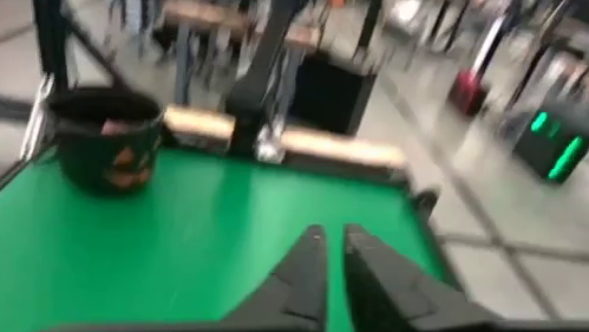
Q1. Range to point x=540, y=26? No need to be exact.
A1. 140 in

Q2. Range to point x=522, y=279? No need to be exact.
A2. 79 in

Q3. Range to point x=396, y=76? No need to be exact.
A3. 188 in

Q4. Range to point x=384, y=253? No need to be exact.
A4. 3 in

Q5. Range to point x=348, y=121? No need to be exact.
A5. 111 in

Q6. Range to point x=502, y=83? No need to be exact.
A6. 176 in

